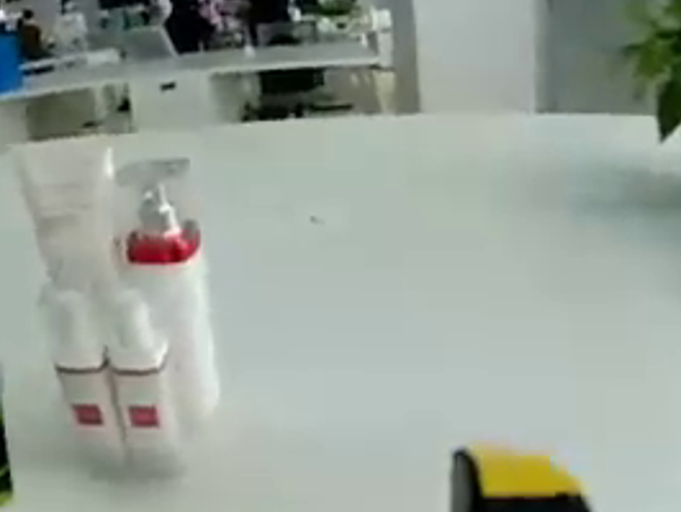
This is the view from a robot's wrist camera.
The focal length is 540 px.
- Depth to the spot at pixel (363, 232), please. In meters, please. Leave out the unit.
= 0.594
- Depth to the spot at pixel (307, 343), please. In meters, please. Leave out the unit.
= 0.407
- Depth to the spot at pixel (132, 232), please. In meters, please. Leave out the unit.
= 0.272
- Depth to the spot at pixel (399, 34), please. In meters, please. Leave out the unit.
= 2.787
